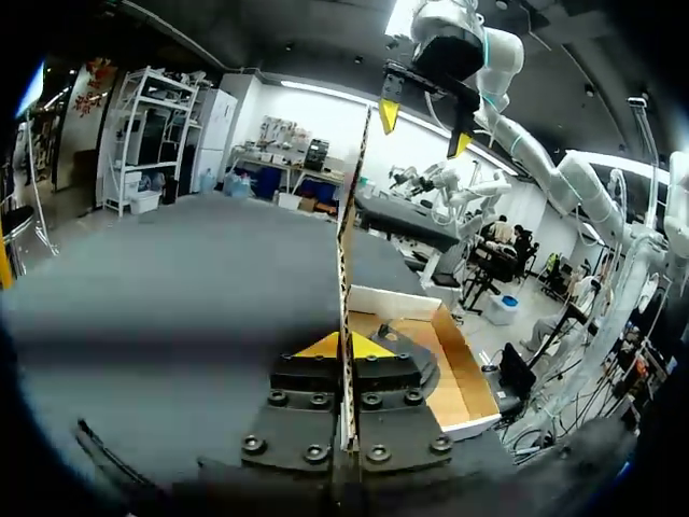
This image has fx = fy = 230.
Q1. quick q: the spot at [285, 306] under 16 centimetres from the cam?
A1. No

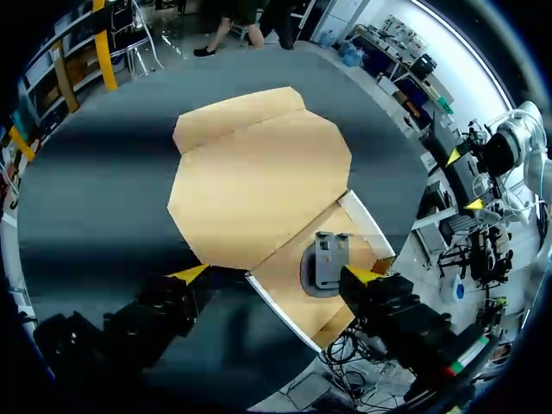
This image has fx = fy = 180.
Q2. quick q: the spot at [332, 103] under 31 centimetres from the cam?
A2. No

